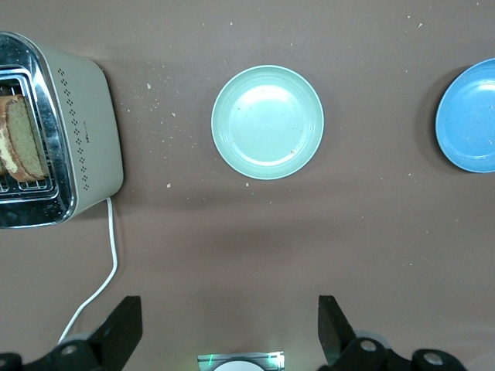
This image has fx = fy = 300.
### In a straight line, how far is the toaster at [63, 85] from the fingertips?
38.6 cm

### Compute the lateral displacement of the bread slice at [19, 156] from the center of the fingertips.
26.2 cm left

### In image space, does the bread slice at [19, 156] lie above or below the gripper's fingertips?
above

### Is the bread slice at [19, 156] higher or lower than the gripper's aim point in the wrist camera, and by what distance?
8.3 cm up

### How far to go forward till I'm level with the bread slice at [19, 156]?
19.4 cm

